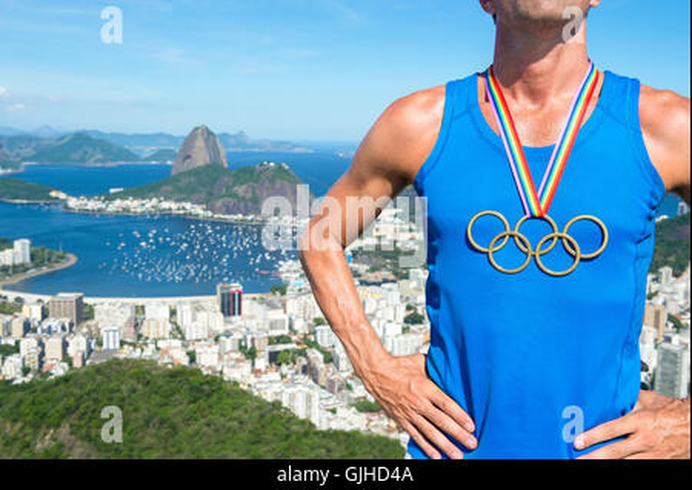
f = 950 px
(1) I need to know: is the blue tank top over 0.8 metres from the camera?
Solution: Yes.
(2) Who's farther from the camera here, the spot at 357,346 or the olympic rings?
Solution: The spot at 357,346, it's more distant.
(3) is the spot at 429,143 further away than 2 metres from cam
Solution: No.
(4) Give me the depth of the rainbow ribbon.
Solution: Looks like 1.29 metres.
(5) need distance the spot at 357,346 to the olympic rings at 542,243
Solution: Best guess: 0.36 metres.
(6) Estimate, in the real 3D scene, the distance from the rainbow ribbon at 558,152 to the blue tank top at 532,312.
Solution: Approximately 0.22 metres.
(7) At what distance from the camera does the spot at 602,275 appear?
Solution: That's 1.29 metres.
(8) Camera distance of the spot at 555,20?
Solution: That's 1.28 metres.
